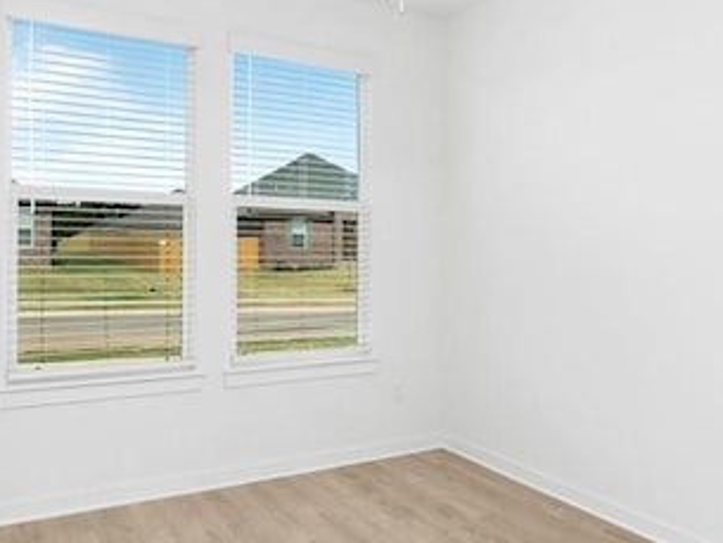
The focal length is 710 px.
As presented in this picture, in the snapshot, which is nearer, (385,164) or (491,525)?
(491,525)

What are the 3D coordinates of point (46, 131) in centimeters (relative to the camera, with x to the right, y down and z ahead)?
(-156, -70, 351)

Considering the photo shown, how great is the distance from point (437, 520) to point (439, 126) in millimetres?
2489

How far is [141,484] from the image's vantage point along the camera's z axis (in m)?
3.74

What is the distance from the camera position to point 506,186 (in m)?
4.19

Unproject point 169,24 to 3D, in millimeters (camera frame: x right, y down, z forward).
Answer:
(-1019, -1318, 3731)

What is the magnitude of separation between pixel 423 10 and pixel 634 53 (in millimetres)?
1612

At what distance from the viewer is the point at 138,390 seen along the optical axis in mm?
3746

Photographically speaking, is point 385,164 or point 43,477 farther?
point 385,164

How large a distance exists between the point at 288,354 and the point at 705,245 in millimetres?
2337

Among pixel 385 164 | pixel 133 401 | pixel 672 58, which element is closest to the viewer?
pixel 672 58

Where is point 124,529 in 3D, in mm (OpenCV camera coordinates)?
(-1089, 1185, 3362)

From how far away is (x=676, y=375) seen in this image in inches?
125

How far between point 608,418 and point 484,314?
42.0 inches

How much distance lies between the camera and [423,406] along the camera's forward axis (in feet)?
15.4

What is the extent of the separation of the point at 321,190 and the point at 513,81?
132cm

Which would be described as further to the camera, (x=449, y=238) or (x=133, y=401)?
(x=449, y=238)

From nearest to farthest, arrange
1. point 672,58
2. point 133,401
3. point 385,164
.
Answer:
1. point 672,58
2. point 133,401
3. point 385,164

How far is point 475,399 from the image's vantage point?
446 cm

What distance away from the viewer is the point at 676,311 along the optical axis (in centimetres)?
318

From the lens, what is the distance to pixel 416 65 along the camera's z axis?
4595 millimetres

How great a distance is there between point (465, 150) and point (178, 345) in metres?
2.13

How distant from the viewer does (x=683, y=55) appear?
3.11 meters
